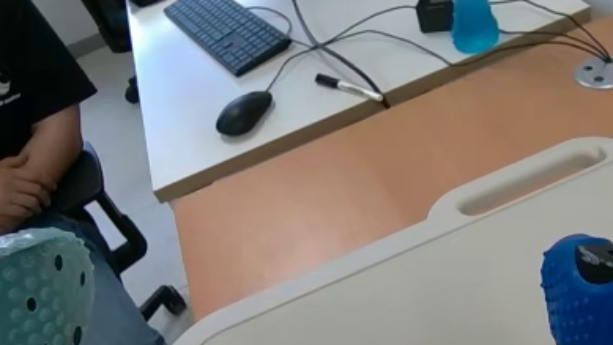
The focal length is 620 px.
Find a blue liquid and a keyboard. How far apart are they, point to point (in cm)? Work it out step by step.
Blue liquid: at (476, 25), depth ≈ 89.4 cm
Keyboard: at (213, 18), depth ≈ 118.7 cm
Difference in the image plane ≈ 47.5 cm
Depth difference = 118.7 − 89.4 = 29.3 cm
Total distance = √(difference in the image plane² + depth difference²) = √(47.5² + 29.3²) = 55.8 cm
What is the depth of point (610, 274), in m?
0.102
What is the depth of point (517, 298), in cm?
33.9
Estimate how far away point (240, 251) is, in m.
0.748
